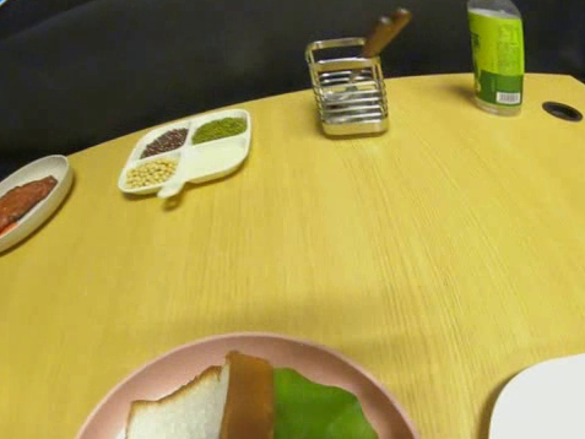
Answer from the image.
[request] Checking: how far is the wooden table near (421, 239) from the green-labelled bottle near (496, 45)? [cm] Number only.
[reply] 27
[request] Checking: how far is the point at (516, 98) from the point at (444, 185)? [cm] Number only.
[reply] 19
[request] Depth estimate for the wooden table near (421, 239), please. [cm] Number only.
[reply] 30
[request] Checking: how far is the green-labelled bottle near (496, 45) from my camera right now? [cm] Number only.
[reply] 35
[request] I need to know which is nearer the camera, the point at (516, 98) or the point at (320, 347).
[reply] point at (320, 347)
